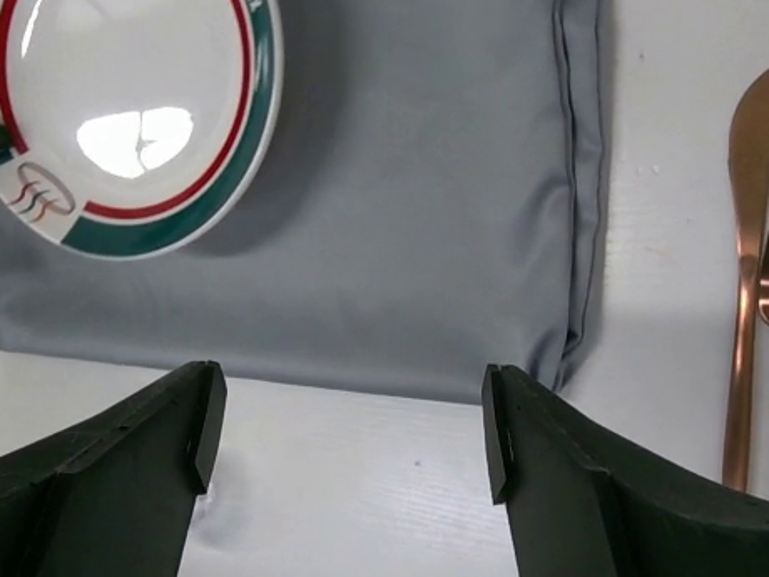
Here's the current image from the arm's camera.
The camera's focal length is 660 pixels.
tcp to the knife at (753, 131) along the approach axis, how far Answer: 5.0 inches.
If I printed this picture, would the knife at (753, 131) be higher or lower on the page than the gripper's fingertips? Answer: Higher.
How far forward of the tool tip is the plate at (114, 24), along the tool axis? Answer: 10.0 inches.
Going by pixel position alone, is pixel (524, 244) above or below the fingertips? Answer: Above.
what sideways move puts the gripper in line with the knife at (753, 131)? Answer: Right by 5.8 inches.
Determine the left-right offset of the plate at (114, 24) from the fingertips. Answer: Left by 5.4 inches.
